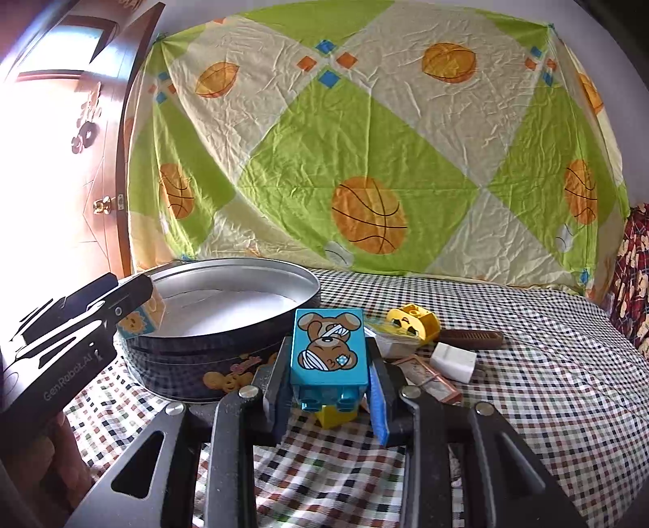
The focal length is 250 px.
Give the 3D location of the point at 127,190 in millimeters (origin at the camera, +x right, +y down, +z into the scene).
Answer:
(-631, -281, 560)

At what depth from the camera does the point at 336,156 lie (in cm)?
46.3

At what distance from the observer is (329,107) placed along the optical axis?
43.1 centimetres

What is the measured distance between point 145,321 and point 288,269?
250 millimetres

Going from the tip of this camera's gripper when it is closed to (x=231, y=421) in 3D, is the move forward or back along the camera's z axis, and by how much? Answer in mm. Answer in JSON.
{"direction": "back", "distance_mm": 68}

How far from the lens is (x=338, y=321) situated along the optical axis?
111 millimetres

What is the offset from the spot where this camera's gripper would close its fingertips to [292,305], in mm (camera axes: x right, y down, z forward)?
(-54, 2, 245)

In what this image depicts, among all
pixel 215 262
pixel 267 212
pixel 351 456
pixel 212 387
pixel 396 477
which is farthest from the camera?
pixel 267 212

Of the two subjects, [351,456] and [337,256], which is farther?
[337,256]

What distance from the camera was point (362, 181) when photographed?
47.0 centimetres

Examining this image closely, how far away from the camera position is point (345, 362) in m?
0.097

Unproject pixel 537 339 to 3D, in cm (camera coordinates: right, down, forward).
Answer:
(31.5, 8.9, 26.7)

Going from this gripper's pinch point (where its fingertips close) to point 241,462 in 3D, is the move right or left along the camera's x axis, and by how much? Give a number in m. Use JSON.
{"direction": "left", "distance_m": 0.023}

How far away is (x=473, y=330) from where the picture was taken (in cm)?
28.2

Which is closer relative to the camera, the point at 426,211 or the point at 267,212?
the point at 426,211

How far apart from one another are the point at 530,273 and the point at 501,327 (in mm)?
247

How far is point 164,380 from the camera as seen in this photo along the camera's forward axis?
0.169m

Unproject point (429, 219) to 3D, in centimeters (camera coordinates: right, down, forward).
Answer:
(20.6, -12.1, 46.5)

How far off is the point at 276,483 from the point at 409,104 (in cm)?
59.5

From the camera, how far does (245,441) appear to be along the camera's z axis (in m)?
0.056

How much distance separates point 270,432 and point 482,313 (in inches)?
15.93

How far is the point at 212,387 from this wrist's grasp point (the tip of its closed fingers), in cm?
12.2

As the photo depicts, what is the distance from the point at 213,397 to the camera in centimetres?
18.1

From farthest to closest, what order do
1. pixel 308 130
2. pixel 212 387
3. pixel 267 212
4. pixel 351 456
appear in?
pixel 267 212, pixel 308 130, pixel 212 387, pixel 351 456

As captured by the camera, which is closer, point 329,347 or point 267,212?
point 329,347

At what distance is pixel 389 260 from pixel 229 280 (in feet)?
1.071

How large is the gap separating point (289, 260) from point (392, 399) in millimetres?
538
